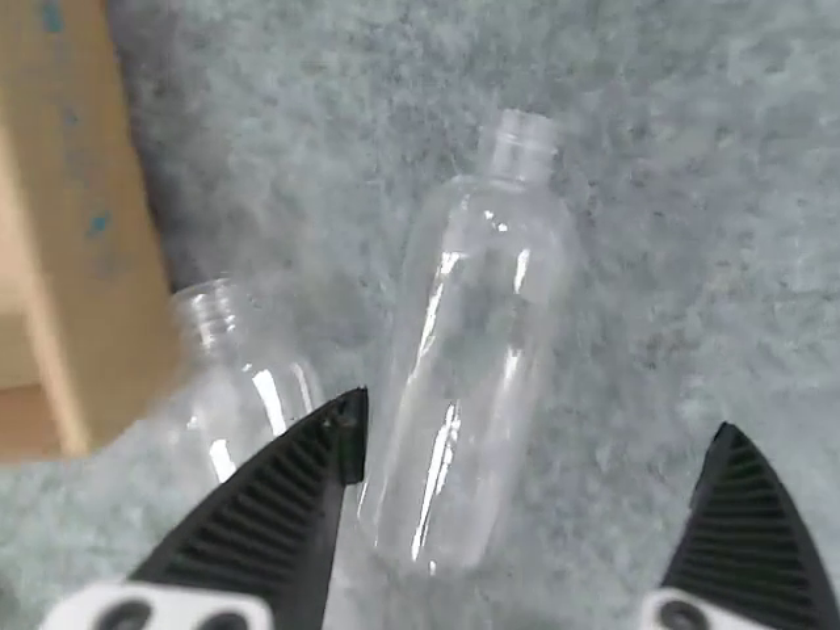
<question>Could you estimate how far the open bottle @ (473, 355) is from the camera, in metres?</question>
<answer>0.177 m</answer>
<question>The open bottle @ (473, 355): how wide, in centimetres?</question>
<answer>4.7 cm</answer>
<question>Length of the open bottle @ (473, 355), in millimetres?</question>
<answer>148 mm</answer>
